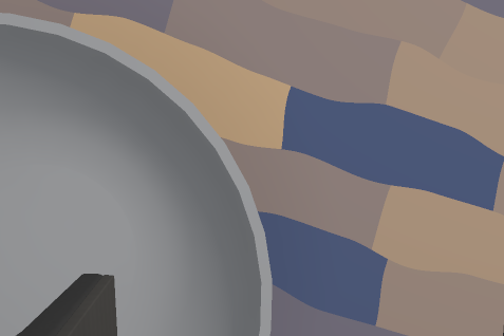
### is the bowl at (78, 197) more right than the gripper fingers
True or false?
False.

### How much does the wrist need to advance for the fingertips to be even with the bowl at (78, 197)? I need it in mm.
71 millimeters ahead.

